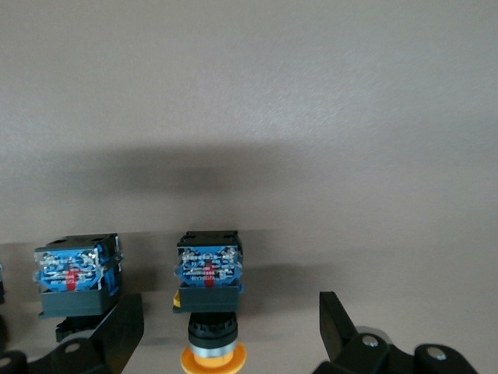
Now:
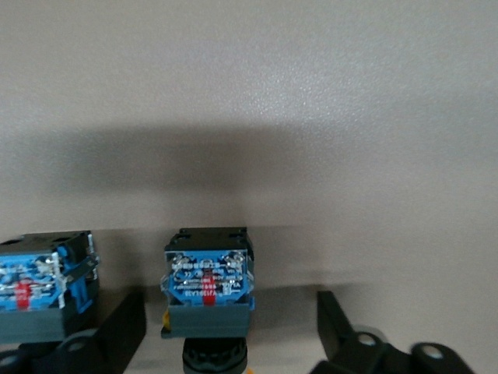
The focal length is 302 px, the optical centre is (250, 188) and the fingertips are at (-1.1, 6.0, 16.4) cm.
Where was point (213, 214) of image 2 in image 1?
[212, 219]
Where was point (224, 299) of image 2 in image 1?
[220, 283]
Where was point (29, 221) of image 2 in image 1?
[71, 226]
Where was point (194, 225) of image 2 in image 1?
[197, 228]
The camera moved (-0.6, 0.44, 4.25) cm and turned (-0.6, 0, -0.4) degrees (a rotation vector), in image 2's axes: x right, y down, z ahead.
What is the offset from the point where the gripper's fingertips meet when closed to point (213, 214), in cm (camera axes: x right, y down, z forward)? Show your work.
In image 1: (212, 219)
Lens distortion: small
Corrected for the turn = (212, 219) rotated by (0.6, 0, 0.4) degrees = (212, 216)
Shift in y = 216 - 214 = 2 px, too small to triangulate
Estimated depth ~ 14.4 cm
Right of the camera = (x - centre x) * depth / focal length = (213 - 250) * 14.4 / 302 = -1.8 cm
Down from the camera = (y - centre y) * depth / focal length = (214 - 188) * 14.4 / 302 = 1.2 cm
From the fingertips = (right, down, depth) - fingertips = (-1.8, 1.2, 14.4) - (-1.1, 6.0, 16.4) = (-0.7, -4.8, -2.0) cm
Between the fingers? no
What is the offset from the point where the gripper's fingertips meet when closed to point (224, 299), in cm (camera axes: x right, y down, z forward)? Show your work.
In image 1: (220, 283)
Lens distortion: small
Corrected for the turn = (220, 283) rotated by (0.6, 0, 0.4) degrees = (219, 279)
Shift in y = 279 - 299 = -20 px
Pixels from centre = 279 - 188 = 91 px
Depth = (focal length * move down - pixels from centre * move ahead) / shift = (302 * 0.44 - 91 * 4.25) / (-20) = (132.88 - 386.75) / (-20) = -253.87 / (-20) = 12.7 cm
Right of the camera = (x - centre x) * depth / focal length = (224 - 250) * 12.7 / 302 = -1.1 cm
Down from the camera = (y - centre y) * depth / focal length = (299 - 188) * 12.7 / 302 = 4.7 cm
From the fingertips = (right, down, depth) - fingertips = (-1.1, 4.7, 12.7) - (-1.1, 6.0, 16.4) = (0.0, -1.3, -3.7) cm
Between the fingers? maybe
